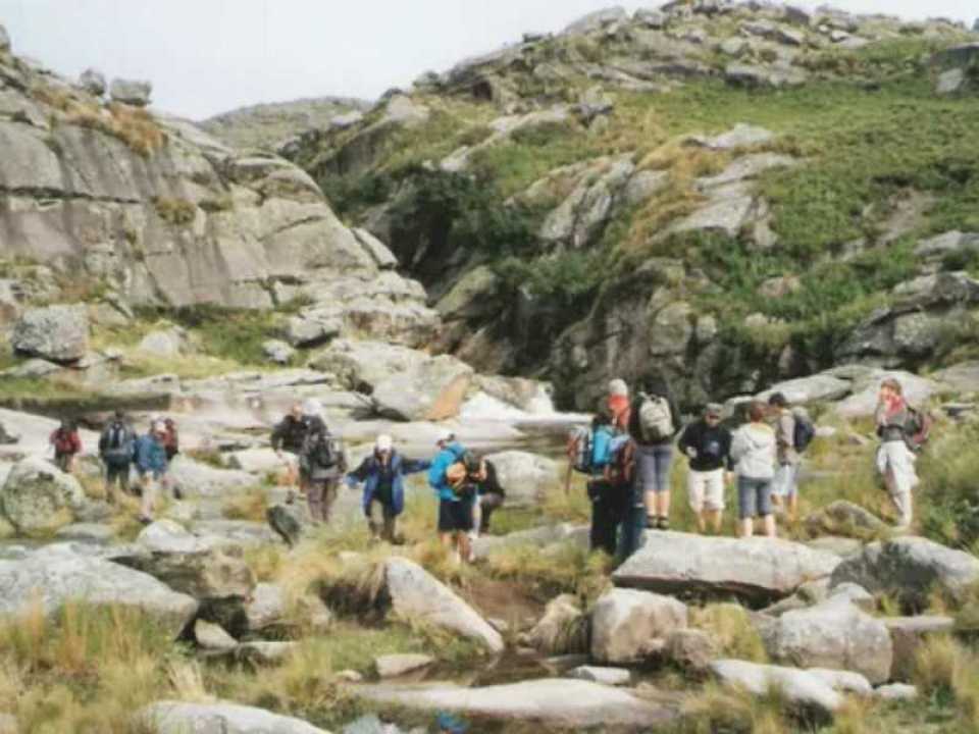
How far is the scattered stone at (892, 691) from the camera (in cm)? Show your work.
Endpoints: (873, 691), (917, 691)
True size ≈ 33.5 cm
Size in pixels = 917 − 873 = 44 px
Focal length ≈ 1130 px
Distance = focal length × true size ÷ size in pixels = 1130 × 33.5 ÷ 44 = 860.3 cm
